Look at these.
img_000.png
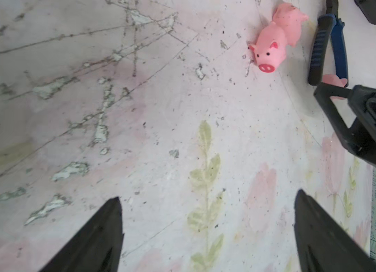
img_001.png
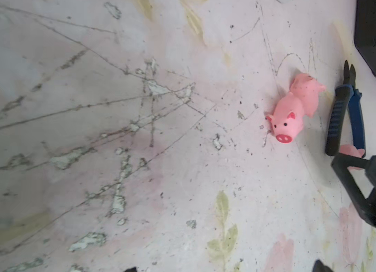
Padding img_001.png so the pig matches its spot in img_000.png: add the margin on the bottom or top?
Bottom
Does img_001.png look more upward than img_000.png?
Yes
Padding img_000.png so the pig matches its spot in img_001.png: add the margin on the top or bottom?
Top
